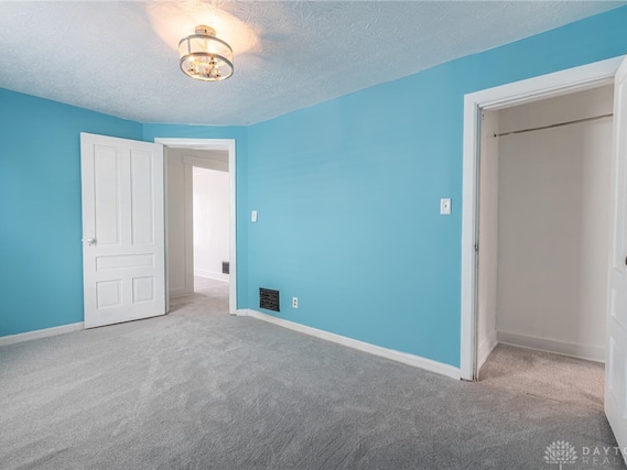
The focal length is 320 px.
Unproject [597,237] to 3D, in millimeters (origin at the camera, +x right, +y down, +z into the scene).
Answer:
(2378, 17, 2630)

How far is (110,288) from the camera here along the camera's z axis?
3.59 metres

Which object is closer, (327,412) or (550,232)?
(327,412)

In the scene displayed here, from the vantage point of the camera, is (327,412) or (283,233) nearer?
(327,412)

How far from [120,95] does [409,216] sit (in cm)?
290

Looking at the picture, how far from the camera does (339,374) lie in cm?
238

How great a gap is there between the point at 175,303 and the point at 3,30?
11.5ft

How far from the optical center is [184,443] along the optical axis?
5.35 feet

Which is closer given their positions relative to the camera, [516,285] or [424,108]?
[424,108]

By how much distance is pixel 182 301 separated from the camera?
4797 millimetres

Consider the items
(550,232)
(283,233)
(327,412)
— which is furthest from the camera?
(283,233)

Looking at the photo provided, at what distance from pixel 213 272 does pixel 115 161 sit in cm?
381

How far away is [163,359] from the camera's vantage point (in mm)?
2651

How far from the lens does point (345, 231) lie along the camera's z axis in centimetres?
300

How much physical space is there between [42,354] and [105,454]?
1787mm

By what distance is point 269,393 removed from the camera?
2.11 metres

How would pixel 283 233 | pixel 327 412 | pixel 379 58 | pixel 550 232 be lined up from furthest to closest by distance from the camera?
pixel 283 233
pixel 550 232
pixel 379 58
pixel 327 412

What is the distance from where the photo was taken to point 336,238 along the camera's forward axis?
10.1 ft

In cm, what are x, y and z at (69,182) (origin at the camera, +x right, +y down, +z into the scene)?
(-257, -56, 333)

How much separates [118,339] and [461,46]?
12.7 ft

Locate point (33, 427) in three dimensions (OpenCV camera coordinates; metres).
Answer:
(-1.56, 1.07, 1.76)

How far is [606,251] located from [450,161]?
1572 millimetres

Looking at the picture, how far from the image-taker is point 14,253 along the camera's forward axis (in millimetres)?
3009
